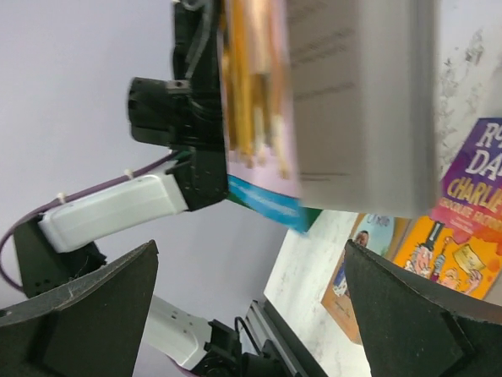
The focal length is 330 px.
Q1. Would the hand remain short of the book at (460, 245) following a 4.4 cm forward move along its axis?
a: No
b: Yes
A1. b

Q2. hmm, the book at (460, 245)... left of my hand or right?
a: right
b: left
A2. a

